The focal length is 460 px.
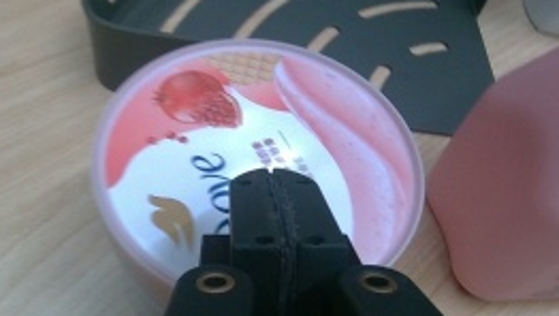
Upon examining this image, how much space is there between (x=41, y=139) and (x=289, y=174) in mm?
144

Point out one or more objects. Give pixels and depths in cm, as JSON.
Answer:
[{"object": "round pink cream tub", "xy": [259, 156], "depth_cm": 13.9}]

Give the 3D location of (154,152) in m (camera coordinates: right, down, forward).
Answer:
(-0.036, -0.002, 0.130)

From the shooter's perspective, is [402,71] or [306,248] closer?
[306,248]

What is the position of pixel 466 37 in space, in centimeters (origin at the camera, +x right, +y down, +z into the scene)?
(11.2, -7.3, 30.3)

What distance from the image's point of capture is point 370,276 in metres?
0.08

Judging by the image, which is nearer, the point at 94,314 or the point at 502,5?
the point at 94,314

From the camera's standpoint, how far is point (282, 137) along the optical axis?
14.6cm

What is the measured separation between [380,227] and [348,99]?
0.152 ft

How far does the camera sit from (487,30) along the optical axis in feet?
1.03

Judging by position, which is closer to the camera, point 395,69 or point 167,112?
point 167,112

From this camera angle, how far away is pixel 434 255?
0.21 metres

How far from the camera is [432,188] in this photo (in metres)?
0.22

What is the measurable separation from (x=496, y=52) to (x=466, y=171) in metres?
0.14

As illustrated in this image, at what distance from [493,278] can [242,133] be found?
115mm

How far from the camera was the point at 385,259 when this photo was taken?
11.7 cm

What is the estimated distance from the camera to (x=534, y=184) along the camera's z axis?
0.518ft

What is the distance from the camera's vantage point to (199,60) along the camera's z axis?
6.16 inches
